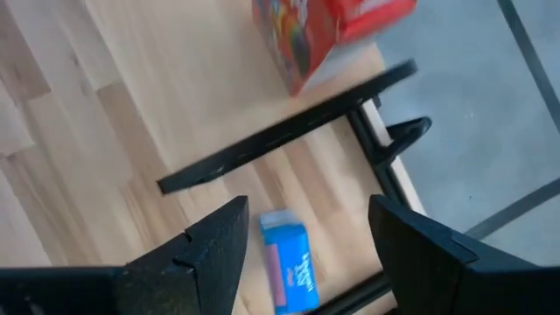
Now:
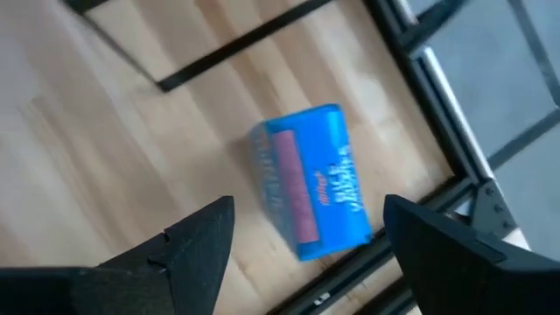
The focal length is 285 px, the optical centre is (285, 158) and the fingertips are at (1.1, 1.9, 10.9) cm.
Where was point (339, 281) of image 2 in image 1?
out of view
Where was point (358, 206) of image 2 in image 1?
[310, 288]
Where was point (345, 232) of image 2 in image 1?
[301, 302]
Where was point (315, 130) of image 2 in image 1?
[289, 245]
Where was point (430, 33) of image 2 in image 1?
[400, 151]
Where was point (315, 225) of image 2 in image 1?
[285, 297]
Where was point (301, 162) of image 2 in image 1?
[280, 263]
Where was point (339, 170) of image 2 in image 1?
[301, 267]
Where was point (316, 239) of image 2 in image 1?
[285, 304]
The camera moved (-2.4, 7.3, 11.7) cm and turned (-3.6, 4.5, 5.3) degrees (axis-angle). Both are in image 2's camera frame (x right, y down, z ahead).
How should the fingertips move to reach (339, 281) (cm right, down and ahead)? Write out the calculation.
Match in image 1: out of view, so can't triangulate
Depth by eye ≈ 26.1 cm
Right of the camera = (x − centre x) × depth / focal length = (339 − 285) × 26.1 / 285 = 4.9 cm
Down from the camera = (y − centre y) × depth / focal length = (281 − 158) × 26.1 / 285 = 11.3 cm
Offset = (right, down, depth) − fingertips = (4.9, 11.3, 26.1) − (1.1, 1.9, 10.9) = (3.8, 9.4, 15.2) cm
Between the fingers? no
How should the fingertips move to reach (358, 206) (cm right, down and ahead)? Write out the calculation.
Match in image 1: (310, 288)
Lens distortion: small
Without the rotation = (310, 288) rotated by (3.6, -4.5, -5.3) degrees = (298, 265)
Parallax in x = 298 − 358 = -60 px
Pixels from centre = 298 − 285 = 13 px
Depth = (focal length × move right − pixels from centre × move ahead) / parallax = (285 × (-2.4) − 13 × 11.7) / (-60) = (-684 − 152.1) / (-60) = -836.1 / (-60) = 13.9 cm
Right of the camera = (x − centre x) × depth / focal length = (358 − 285) × 13.9 / 285 = 3.6 cm
Down from the camera = (y − centre y) × depth / focal length = (206 − 158) × 13.9 / 285 = 2.3 cm
Offset = (right, down, depth) − fingertips = (3.6, 2.3, 13.9) − (1.1, 1.9, 10.9) = (2.5, 0.4, 3.0) cm
Between the fingers? no
